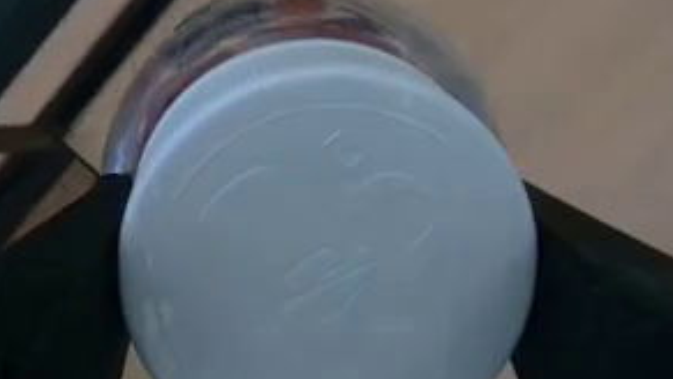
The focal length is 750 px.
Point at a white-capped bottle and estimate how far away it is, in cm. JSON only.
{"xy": [322, 248], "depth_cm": 8.7}
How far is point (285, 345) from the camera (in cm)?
8.8
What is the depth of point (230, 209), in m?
0.086
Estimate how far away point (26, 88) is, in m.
0.280
